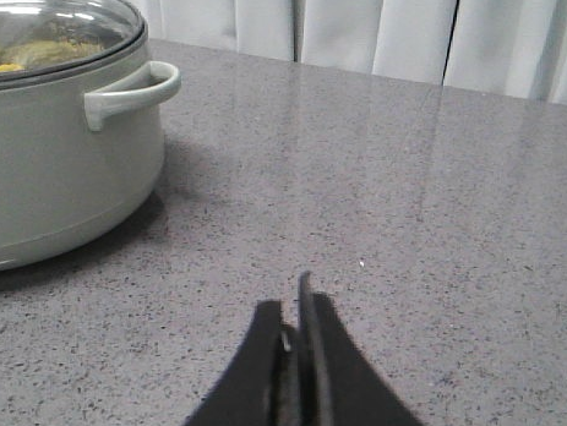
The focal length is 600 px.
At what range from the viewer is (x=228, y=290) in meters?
0.40

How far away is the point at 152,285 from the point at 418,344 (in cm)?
17.3

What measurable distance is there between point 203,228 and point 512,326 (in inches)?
8.86

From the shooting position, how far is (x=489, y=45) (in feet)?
2.36

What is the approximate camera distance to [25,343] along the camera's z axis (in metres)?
0.35

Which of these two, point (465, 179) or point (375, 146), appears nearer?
point (465, 179)

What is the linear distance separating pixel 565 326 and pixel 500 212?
0.444 ft

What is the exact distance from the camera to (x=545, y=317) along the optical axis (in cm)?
39.3

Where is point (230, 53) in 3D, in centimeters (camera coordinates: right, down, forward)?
(-7.4, -22.3, 83.3)

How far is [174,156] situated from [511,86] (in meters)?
0.43

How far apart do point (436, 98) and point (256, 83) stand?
0.717ft

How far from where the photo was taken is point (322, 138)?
606 mm

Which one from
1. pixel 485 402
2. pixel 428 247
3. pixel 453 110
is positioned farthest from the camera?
pixel 453 110

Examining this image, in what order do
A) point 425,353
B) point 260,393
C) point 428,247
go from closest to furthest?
point 260,393 → point 425,353 → point 428,247

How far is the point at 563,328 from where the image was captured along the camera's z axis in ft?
1.26

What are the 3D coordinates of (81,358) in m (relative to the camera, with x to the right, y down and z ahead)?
(-0.113, 0.081, 0.346)

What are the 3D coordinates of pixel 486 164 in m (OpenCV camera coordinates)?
(0.194, -0.046, 0.576)

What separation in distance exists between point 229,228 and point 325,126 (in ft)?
0.71

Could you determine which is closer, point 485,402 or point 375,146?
point 485,402

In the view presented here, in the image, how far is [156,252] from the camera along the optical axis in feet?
1.41

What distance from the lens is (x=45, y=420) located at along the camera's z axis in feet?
1.02

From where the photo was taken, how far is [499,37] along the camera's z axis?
28.04 inches

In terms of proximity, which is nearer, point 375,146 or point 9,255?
point 9,255
